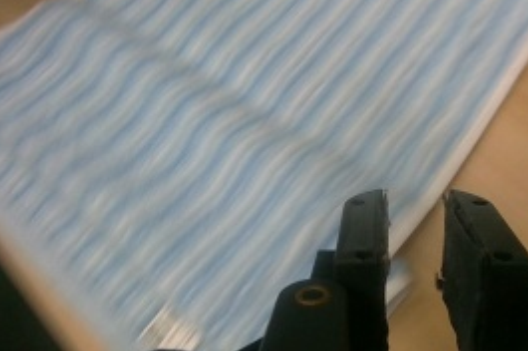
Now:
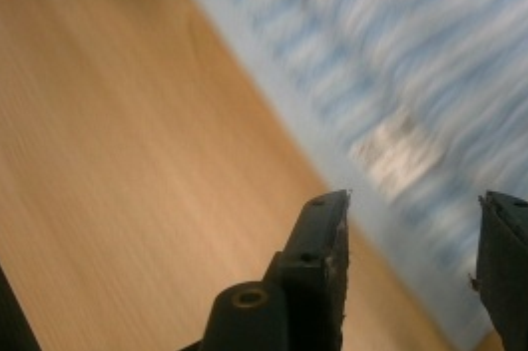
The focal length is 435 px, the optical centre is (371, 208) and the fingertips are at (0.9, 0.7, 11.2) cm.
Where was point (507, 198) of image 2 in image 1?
[467, 196]
